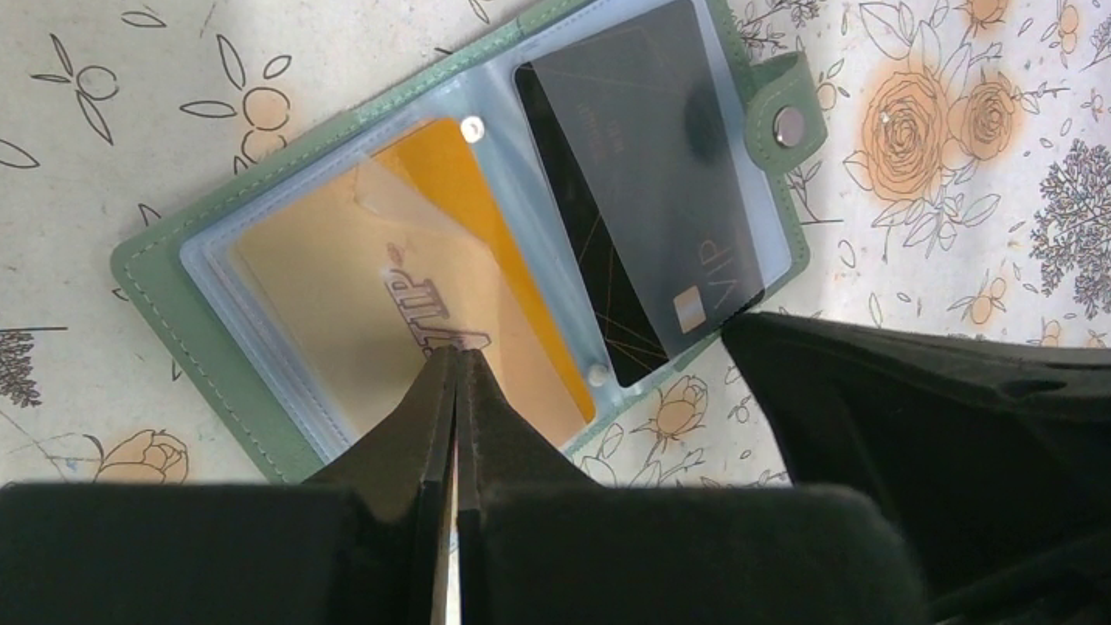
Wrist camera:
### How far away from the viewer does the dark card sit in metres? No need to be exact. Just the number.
0.16

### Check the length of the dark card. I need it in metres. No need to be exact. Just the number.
0.08

